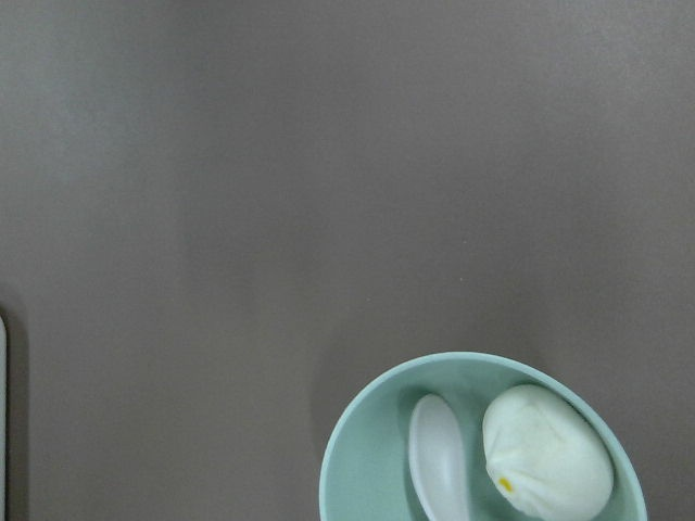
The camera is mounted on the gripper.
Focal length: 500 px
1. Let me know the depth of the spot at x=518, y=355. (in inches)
Depth: 10 in.
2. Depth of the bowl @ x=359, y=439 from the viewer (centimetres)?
I'd say 25 cm.
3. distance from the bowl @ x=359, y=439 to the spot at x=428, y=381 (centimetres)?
Somewhere around 5 cm.
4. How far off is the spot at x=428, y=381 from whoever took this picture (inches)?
Approximately 10 in.
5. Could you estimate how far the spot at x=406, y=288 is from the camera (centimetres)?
It's 29 cm away.
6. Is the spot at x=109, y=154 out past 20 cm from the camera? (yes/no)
Yes.
